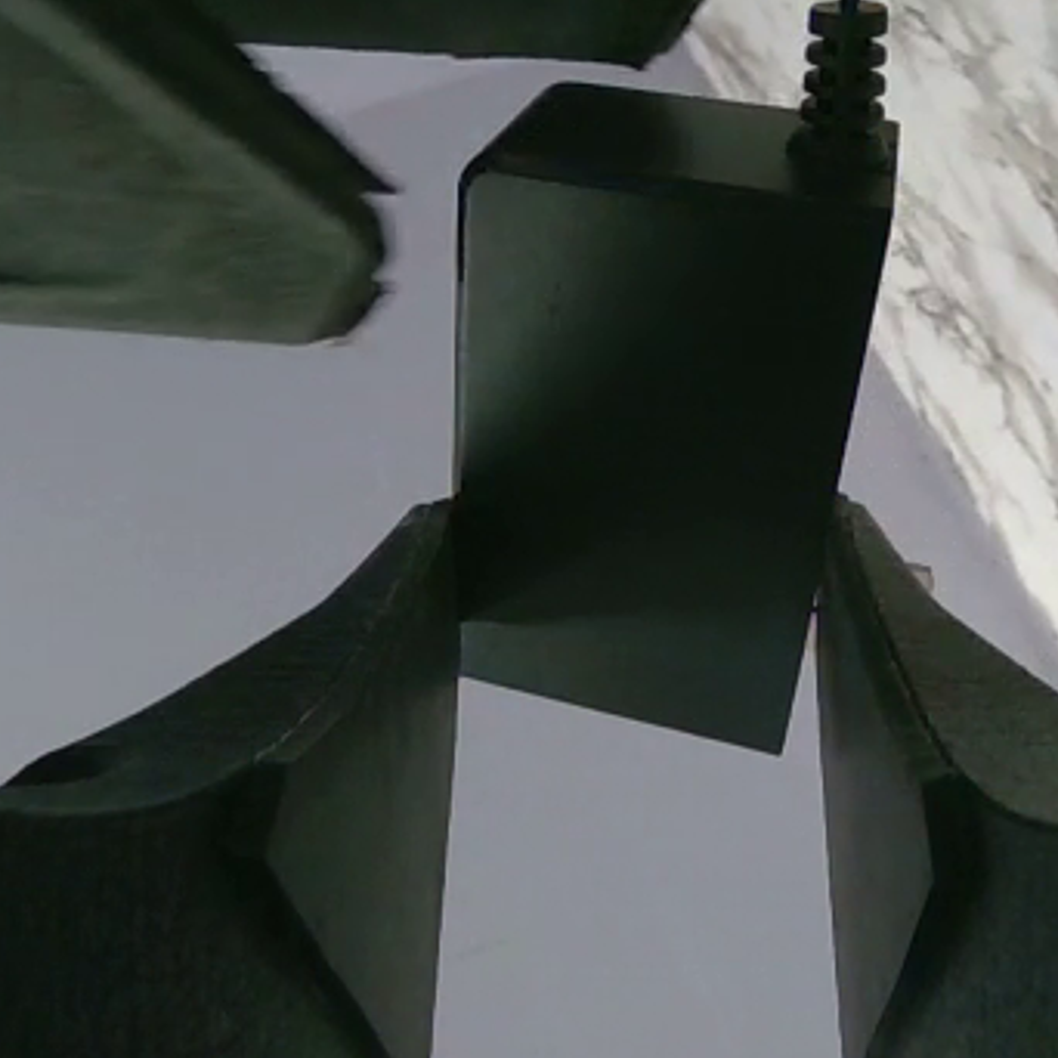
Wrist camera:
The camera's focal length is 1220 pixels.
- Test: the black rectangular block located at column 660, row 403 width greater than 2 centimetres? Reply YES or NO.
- YES
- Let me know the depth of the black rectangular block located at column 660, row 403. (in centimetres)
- 12.8 centimetres
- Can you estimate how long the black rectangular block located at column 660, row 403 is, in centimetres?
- 7.4 centimetres
